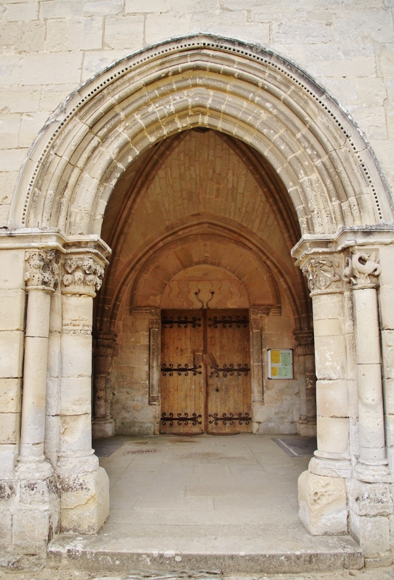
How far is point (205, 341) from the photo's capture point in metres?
7.74

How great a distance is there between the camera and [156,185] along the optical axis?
683cm

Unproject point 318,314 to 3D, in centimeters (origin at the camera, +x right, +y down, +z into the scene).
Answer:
(101, 20, 365)

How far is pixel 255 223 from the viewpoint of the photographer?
23.8 feet

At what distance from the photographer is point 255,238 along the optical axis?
740 cm

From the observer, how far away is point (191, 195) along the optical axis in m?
7.11

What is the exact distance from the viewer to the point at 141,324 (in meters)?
7.56

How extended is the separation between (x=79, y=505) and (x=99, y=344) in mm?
3897

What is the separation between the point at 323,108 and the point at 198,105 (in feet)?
3.60

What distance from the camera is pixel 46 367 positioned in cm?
343

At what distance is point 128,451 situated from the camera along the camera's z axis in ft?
19.7

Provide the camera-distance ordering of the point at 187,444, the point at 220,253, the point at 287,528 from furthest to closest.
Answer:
the point at 220,253 > the point at 187,444 > the point at 287,528

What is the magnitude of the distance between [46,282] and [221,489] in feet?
8.50

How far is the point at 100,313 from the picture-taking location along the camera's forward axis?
7.16 m

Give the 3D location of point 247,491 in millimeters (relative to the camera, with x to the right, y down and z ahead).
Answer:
(485, 1934, 4215)

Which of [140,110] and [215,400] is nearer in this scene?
[140,110]

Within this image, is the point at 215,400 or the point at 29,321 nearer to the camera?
the point at 29,321

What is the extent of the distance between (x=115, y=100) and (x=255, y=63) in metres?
1.25

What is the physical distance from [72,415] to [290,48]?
3.61 meters

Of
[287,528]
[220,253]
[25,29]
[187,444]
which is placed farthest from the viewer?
[220,253]

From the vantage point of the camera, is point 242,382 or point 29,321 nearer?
point 29,321

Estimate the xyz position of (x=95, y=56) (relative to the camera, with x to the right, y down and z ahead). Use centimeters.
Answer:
(-89, -205, 384)

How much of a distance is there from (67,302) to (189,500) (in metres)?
2.09
